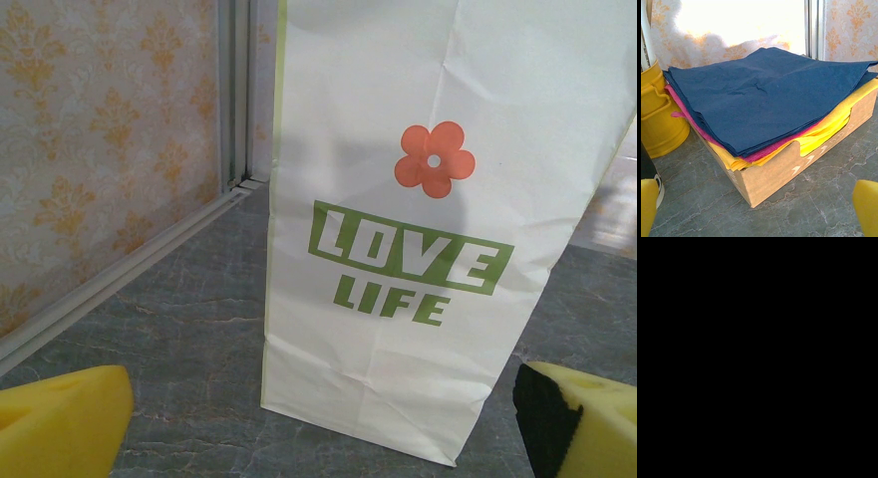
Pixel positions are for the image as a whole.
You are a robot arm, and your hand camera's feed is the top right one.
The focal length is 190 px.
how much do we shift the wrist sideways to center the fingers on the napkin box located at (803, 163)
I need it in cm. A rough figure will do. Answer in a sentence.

The off-center distance of the napkin box located at (803, 163) from the gripper centerline is 5 cm to the right.

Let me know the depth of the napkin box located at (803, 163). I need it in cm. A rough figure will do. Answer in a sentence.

In camera coordinates, the napkin box located at (803, 163) has a depth of 20 cm.

